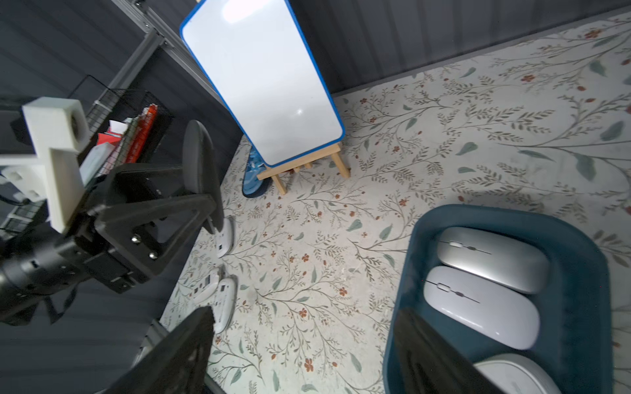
<question>Work out how far the silver mouse at pixel 494,256 is from the camera's viewpoint. I need it in cm.</question>
<answer>About 27.2 cm from the camera.</answer>
<question>need width of the white mouse at pixel 478,302
I need it in cm.</question>
<answer>5.6 cm or so.</answer>
<question>How far is the silver mouse at pixel 494,256 away from the white mouse at pixel 478,302, in cm?</question>
<answer>roughly 5.7 cm</answer>
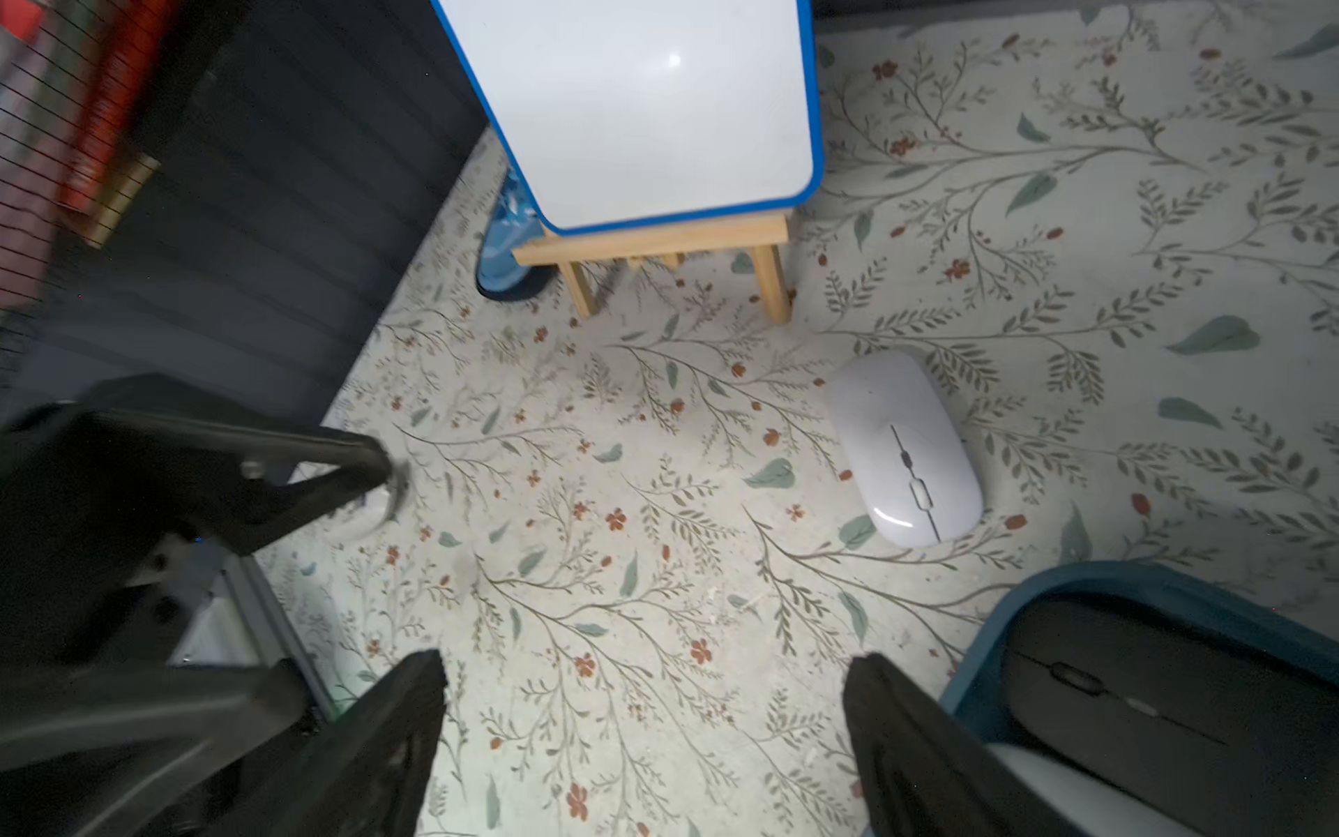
<question>Work out how far the blue-framed whiteboard is from the camera's viewpoint. I need it in cm.</question>
<answer>About 26.0 cm from the camera.</answer>
<question>How far is the blue-framed whiteboard at pixel 653,102 away from the white mouse at pixel 918,480, in cm?</question>
<answer>roughly 24.6 cm</answer>
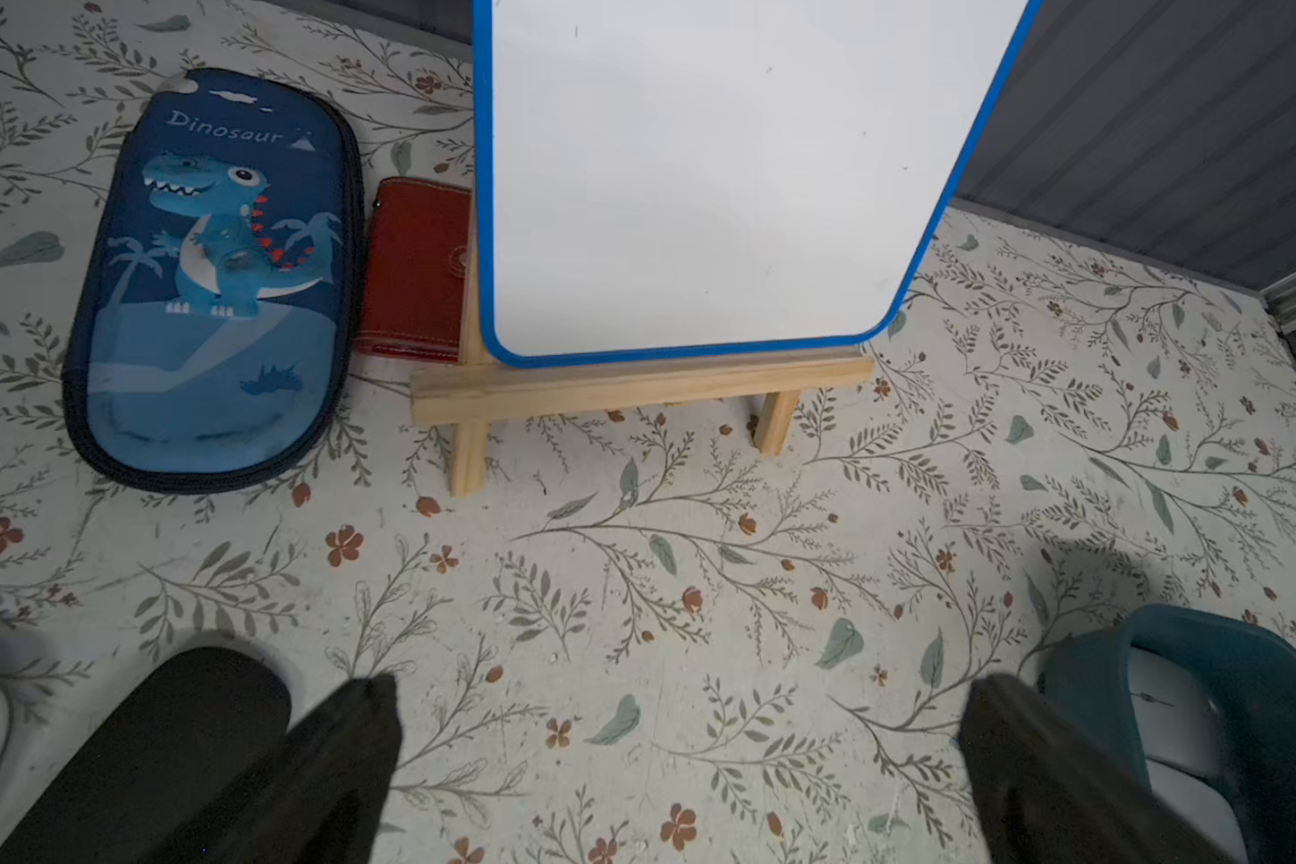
<question>Work out how far the red wallet is from the camera's viewpoint. I need it in cm.</question>
<answer>About 33.0 cm from the camera.</answer>
<question>How far is the blue case at pixel 222,292 away from the red wallet at pixel 413,289, in cm?</question>
<answer>roughly 8.5 cm</answer>
